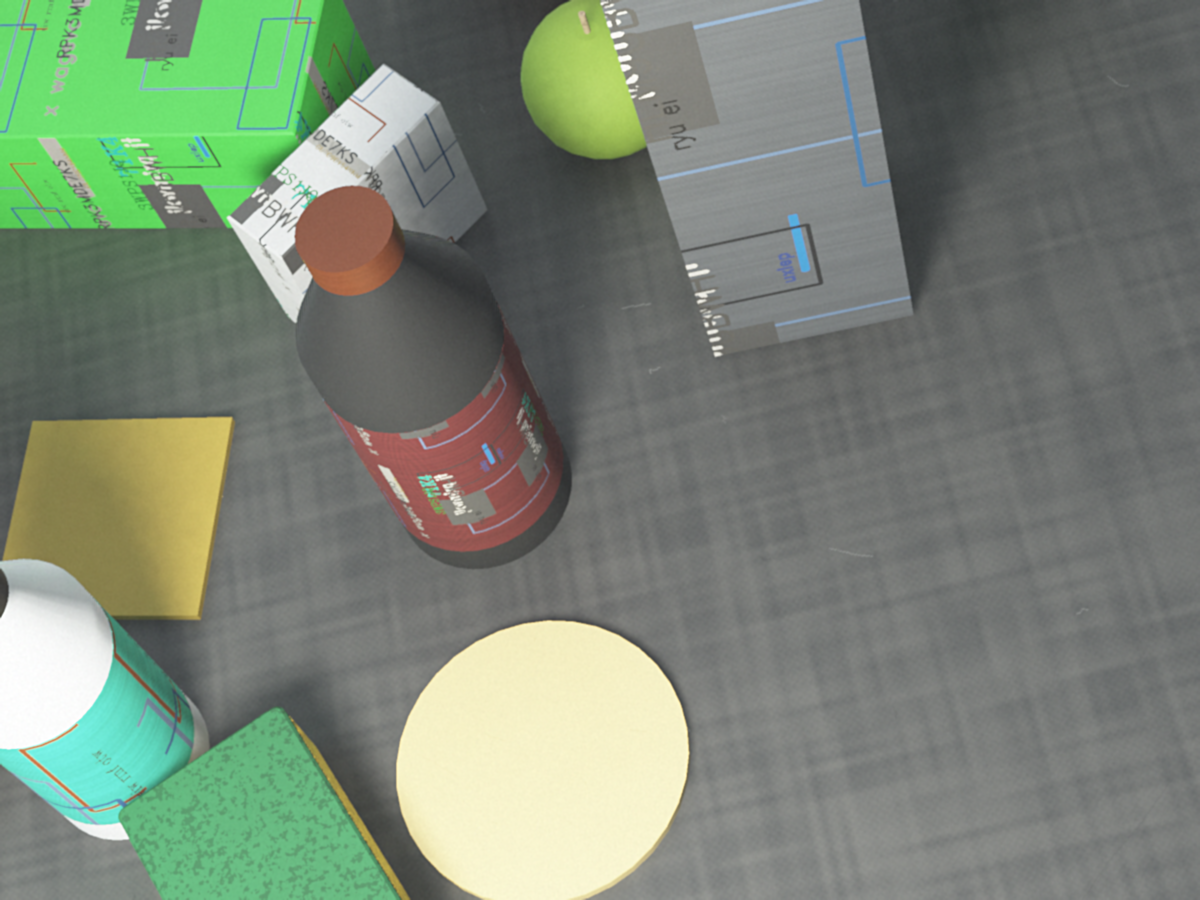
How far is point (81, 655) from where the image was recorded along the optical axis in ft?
2.397

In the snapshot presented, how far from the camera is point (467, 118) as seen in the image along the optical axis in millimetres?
928

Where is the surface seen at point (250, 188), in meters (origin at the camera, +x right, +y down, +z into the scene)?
(-0.130, -0.097, 0.898)

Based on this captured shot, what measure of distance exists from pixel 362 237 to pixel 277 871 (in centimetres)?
20.6

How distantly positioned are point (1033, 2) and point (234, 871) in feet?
1.412

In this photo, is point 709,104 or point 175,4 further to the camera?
point 175,4

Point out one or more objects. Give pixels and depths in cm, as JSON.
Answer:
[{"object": "coaster", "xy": [543, 763], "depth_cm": 79.4}]

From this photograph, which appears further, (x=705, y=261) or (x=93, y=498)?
(x=93, y=498)

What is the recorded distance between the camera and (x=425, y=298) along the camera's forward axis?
722 millimetres

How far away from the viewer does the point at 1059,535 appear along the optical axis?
79.9 cm

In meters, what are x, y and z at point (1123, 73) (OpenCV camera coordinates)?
(0.190, -0.137, 0.877)

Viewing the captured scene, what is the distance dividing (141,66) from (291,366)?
0.123 metres

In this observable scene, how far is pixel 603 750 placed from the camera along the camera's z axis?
31.19 inches

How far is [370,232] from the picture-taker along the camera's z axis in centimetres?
70.1

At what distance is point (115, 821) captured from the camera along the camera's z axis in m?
0.802

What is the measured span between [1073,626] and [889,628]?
0.060 metres

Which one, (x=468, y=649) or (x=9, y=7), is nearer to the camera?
(x=468, y=649)

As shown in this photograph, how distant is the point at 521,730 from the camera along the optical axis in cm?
80.1
